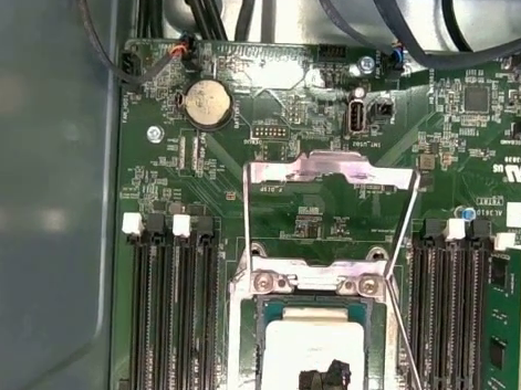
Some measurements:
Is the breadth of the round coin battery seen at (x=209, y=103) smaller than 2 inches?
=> Yes
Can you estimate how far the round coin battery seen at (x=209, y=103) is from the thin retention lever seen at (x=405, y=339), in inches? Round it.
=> That's roughly 5 inches.
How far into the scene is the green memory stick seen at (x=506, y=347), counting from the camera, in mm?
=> Its depth is about 178 millimeters.
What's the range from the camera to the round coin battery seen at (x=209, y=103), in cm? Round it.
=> It's about 19 centimeters away.
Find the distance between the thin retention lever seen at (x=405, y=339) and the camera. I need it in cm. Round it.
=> It's about 20 centimeters away.
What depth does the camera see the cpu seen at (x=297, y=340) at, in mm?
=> 191 millimeters from the camera.
